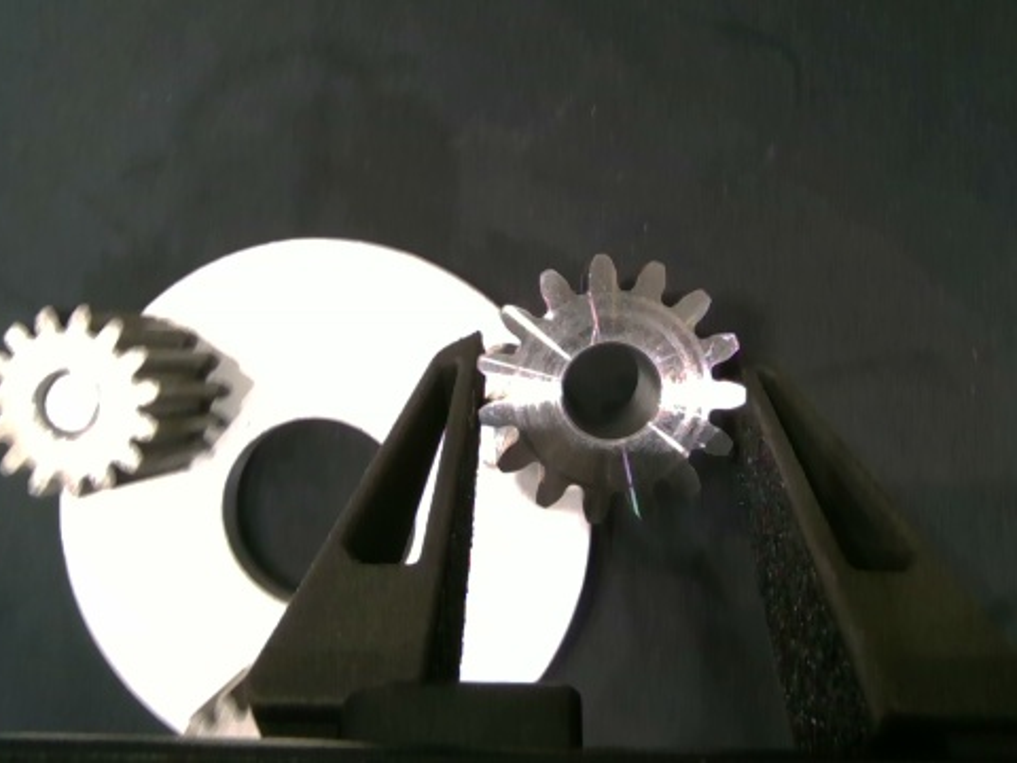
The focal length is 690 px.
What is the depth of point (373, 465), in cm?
9.0
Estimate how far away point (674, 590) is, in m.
0.180
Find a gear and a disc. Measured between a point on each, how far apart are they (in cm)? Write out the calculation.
Gear: at (100, 395), depth ~ 14.6 cm
Disc: at (325, 316), depth ~ 17.1 cm
Offset across the image ~ 4.4 cm
Depth offset = 17.1 - 14.6 = 2.5 cm
Total distance = sqrt(offset across the image**2 + depth offset**2) = sqrt(4.4**2 + 2.5**2) = 5.1 cm
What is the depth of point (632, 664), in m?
0.181
